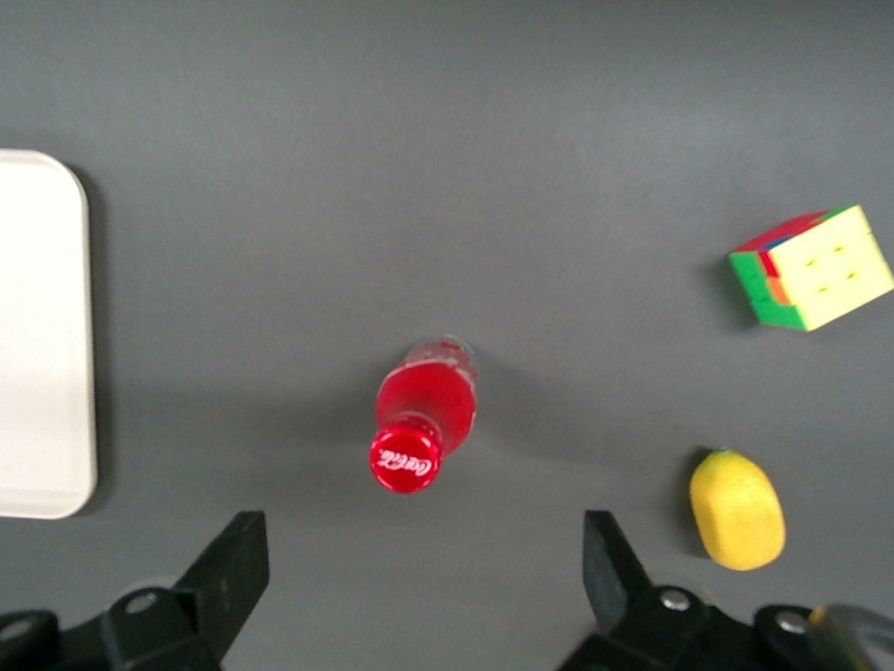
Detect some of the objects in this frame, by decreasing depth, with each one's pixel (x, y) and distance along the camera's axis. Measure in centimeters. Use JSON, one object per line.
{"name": "white tray", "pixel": [48, 466], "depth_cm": 40.6}
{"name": "yellow lemon", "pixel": [738, 513], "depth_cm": 34.9}
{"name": "rubik's cube", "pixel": [808, 271], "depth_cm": 32.6}
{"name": "red bottle", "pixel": [397, 392], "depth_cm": 27.1}

